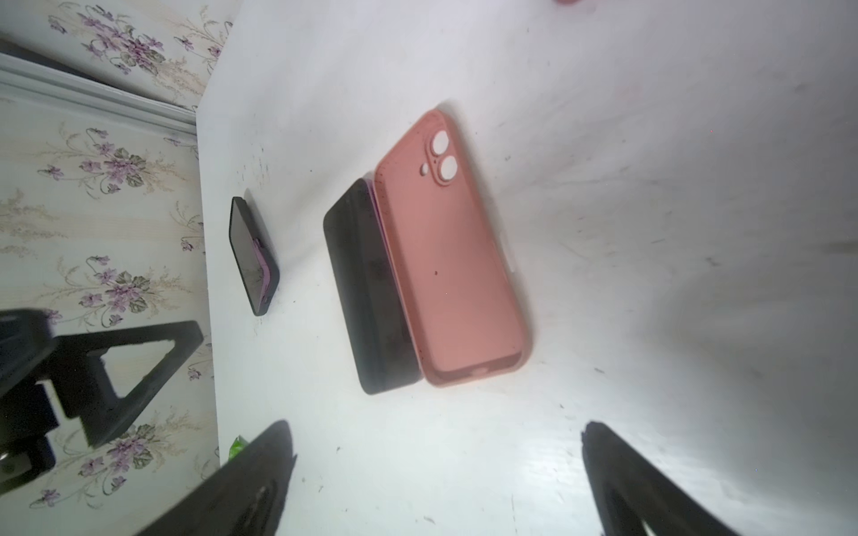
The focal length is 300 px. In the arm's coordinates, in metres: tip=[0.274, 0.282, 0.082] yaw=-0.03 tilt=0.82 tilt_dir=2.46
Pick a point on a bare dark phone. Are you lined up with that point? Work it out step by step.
Bare dark phone: at (260, 274)
Spot straight below the gripper: (532, 372)
Gap right in the image ≈ -0.318 m
Gap up in the image ≈ 0.040 m
Image right, in the arm's axes = (cos(yaw), sin(yaw)) = (cos(-0.03), sin(-0.03)) = (1.000, -0.030)
Image up, in the arm's axes = (-sin(yaw), cos(yaw)) = (0.030, 1.000)
Move = gap right × image right + gap up × image up = -0.318 × (1.000, -0.030) + 0.040 × (0.030, 1.000) = (-0.317, 0.050) m
Goal = tip + move = (0.274, 0.282) + (-0.317, 0.050) = (-0.043, 0.332) m
Distance to move = √((-0.317)² + 0.050²) = 0.321 m
Lined up (within 0.02 m)? 0.321 ≥ 0.02, so no
